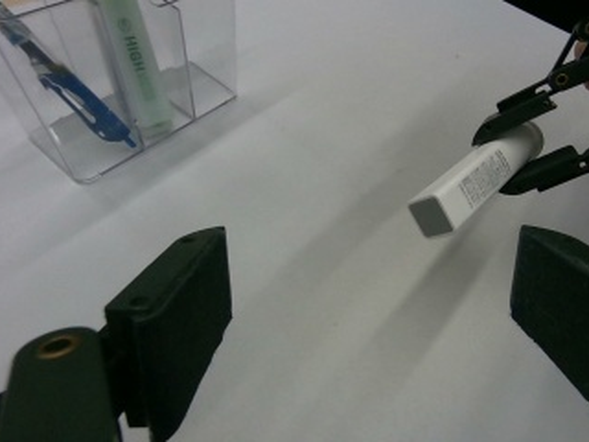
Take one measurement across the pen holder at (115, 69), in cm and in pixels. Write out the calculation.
True span ~ 13.3 cm
Edge pixels: (2, 91), (234, 91)
Apparent span = 234 - 2 = 232 px
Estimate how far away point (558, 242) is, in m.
0.087
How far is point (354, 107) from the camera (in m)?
0.318
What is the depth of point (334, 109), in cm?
31.2
